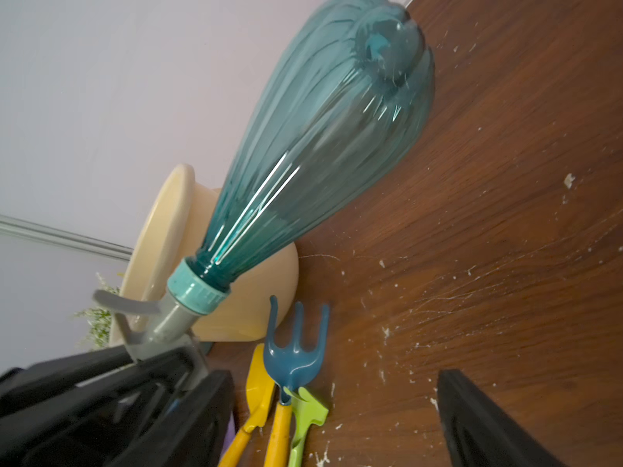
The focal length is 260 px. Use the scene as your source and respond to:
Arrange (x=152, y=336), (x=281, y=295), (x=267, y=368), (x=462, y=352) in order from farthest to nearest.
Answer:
(x=281, y=295) → (x=267, y=368) → (x=462, y=352) → (x=152, y=336)

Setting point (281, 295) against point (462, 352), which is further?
point (281, 295)

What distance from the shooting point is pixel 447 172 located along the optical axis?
0.262 m

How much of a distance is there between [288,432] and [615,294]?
30.8 centimetres

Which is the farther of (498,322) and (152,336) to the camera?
(498,322)

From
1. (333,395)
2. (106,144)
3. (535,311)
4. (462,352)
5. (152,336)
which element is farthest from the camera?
(106,144)

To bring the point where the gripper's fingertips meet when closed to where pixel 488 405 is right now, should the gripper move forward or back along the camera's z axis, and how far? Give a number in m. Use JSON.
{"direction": "back", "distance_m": 0.023}

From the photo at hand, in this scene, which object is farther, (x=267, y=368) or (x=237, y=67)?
(x=237, y=67)

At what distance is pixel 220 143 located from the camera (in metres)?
0.597

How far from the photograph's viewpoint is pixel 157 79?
1.586ft

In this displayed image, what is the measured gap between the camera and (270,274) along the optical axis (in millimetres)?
361

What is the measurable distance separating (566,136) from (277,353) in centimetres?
34.2

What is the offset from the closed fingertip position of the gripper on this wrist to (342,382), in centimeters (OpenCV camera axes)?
(2.9, 9.7, 18.2)

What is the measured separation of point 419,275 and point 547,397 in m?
0.117

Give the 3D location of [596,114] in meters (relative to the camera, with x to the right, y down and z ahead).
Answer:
(0.210, -0.082, 0.184)

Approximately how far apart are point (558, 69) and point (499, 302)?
0.633 feet

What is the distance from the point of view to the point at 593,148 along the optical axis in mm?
179

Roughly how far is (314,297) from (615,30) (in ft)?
1.189

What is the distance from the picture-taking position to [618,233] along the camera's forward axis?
156mm

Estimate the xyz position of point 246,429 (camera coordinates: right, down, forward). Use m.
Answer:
(-0.089, 0.252, 0.363)

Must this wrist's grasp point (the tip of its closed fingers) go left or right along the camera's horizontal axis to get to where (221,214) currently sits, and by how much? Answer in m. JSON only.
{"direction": "left", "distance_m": 0.054}

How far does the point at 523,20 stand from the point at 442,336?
0.300 meters

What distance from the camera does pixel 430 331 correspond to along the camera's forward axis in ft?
0.739

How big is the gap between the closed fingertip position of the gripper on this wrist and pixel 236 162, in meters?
0.109

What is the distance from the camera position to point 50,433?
124 millimetres

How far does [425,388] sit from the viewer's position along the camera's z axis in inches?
8.40

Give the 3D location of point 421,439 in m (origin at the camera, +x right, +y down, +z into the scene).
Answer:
(0.088, 0.153, 0.204)
